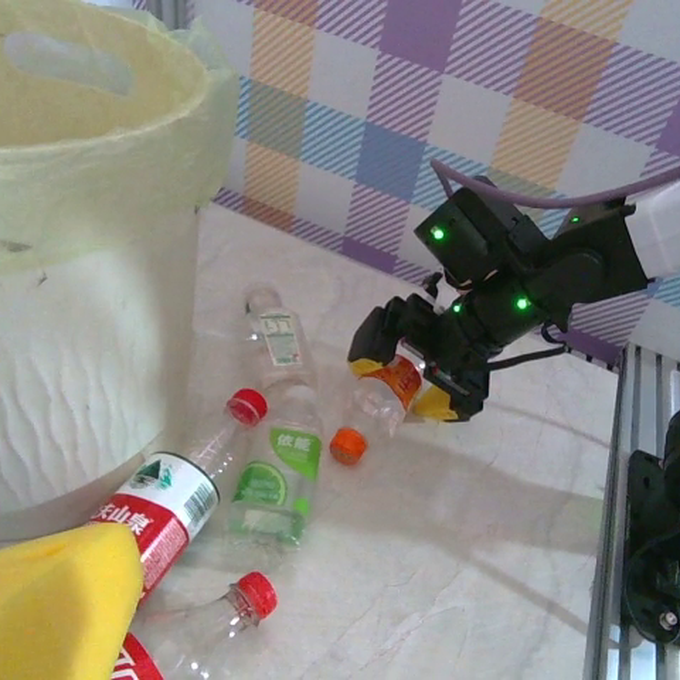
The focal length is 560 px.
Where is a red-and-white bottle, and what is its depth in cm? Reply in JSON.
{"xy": [167, 502], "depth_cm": 37.6}
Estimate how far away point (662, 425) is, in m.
0.660
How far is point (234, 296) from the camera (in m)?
0.653
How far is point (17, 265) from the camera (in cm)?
25.1
